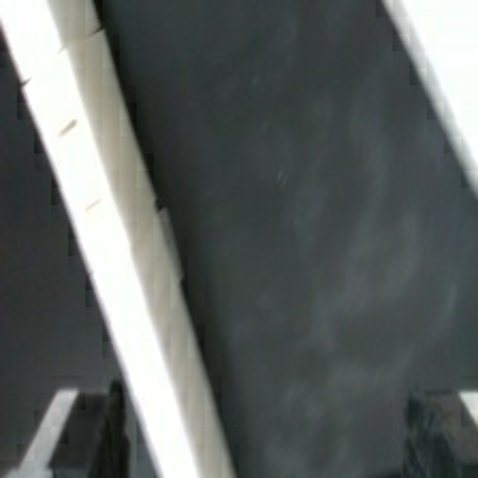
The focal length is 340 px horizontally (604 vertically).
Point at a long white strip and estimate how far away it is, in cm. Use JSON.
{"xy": [71, 92], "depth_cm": 12.8}
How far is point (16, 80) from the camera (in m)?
0.16
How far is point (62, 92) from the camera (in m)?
0.13
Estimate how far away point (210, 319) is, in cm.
18.1
